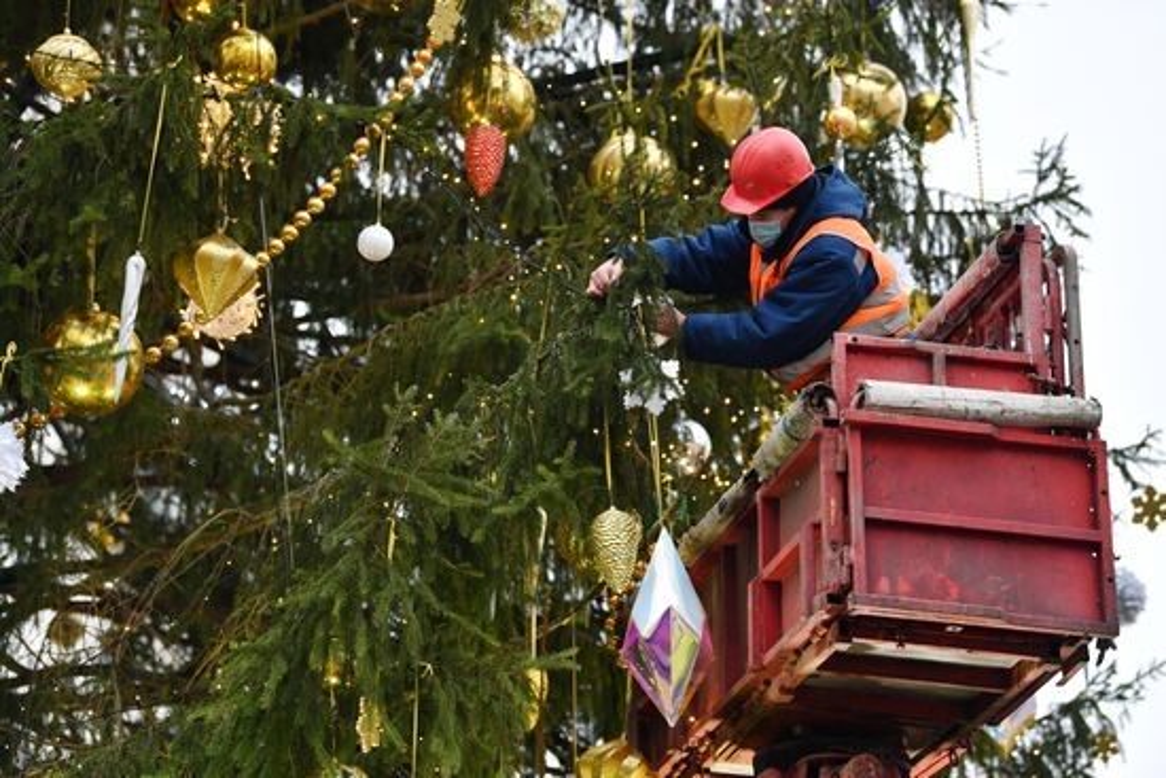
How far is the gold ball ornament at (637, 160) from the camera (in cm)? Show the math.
Opposite edges: (589, 166), (675, 166)
Actual size ≈ 33.5 cm
Apparent size = 675 - 589 = 86 px
Focal length ≈ 3020 px
Depth = focal length * actual size / apparent size = 3020 * 33.5 / 86 = 1176.4 cm
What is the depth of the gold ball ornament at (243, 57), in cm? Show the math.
Opposite edges: (244, 27), (244, 88)
Actual size ≈ 21.7 cm
Apparent size = 88 - 27 = 61 px
Depth = focal length * actual size / apparent size = 3020 * 21.7 / 61 = 1074.3 cm
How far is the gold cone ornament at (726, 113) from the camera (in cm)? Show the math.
Opposite edges: (726, 83), (726, 145)
Actual size ≈ 25.6 cm
Apparent size = 145 - 83 = 62 px
Depth = focal length * actual size / apparent size = 3020 * 25.6 / 62 = 1247.0 cm
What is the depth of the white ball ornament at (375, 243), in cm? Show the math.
Opposite edges: (375, 223), (375, 263)
Actual size ≈ 13.6 cm
Apparent size = 263 - 223 = 40 px
Depth = focal length * actual size / apparent size = 3020 * 13.6 / 40 = 1026.8 cm
